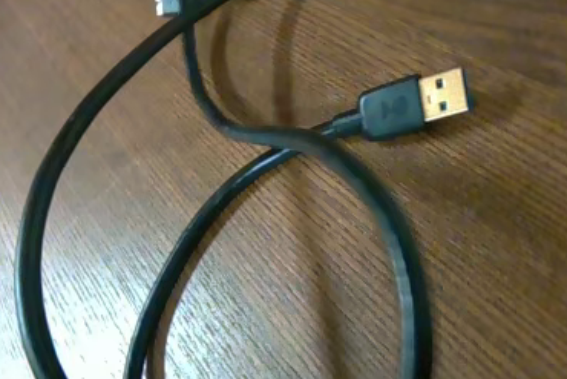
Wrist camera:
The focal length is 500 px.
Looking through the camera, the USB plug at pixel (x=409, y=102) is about 14.1 centimeters away.
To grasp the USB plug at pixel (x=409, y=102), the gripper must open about 1.5 centimeters.
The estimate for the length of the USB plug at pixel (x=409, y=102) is 3.1 centimeters.
